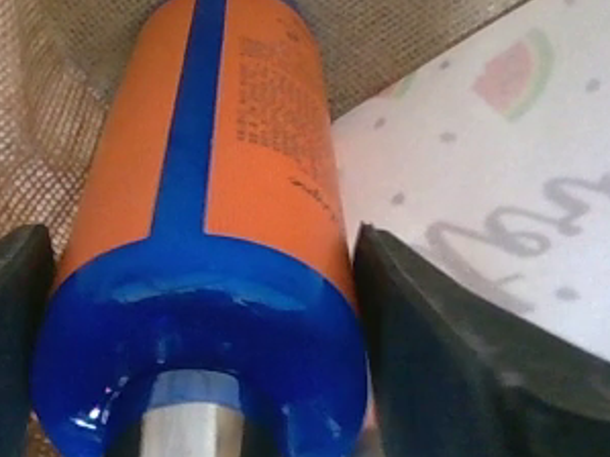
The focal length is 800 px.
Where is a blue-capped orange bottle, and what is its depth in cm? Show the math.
Position in the image: (198, 358)
Edges: (56, 288), (350, 280)
Apparent size = sqrt((350 - 56)^2 + (288 - 280)^2) = 294 px
Real size: about 4.5 cm
Depth = focal length * real size / apparent size = 800 * 4.5 / 294 = 12.2 cm
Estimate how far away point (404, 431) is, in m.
0.11
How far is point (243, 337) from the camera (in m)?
0.11
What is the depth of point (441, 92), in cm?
22.6
